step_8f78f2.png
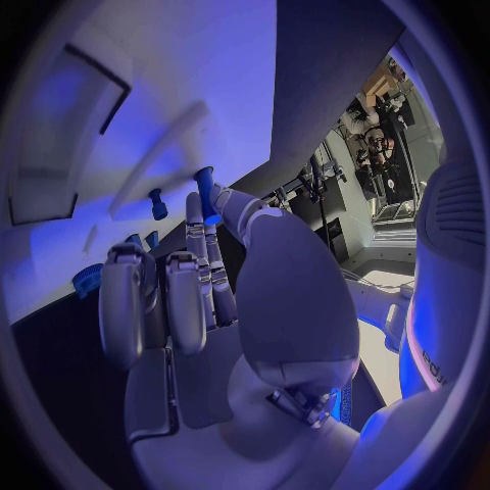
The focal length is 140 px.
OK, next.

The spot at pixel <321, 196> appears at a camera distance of 68.8 centimeters.
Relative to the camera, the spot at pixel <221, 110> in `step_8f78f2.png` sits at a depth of 7.7 centimeters.
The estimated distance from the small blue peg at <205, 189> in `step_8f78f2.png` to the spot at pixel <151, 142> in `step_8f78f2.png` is 5.9 centimeters.
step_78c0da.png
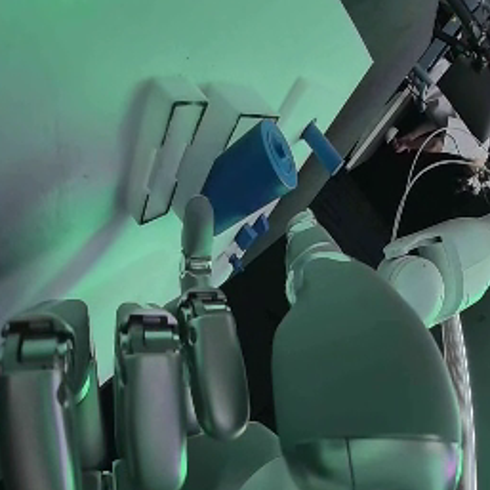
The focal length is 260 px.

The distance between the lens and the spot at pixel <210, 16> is 8.4 centimeters.
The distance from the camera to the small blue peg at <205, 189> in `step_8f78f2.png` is 11.9 centimeters.
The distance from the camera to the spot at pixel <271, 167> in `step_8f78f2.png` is 27.6 centimeters.
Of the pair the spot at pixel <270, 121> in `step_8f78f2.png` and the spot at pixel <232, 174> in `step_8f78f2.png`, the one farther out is the spot at pixel <232, 174> in `step_8f78f2.png`.
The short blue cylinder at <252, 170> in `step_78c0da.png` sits 12.1 centimeters from the camera.
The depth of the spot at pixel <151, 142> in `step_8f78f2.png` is 6.6 centimeters.
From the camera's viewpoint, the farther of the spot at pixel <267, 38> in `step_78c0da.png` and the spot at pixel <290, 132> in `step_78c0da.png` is the spot at pixel <290, 132> in `step_78c0da.png`.
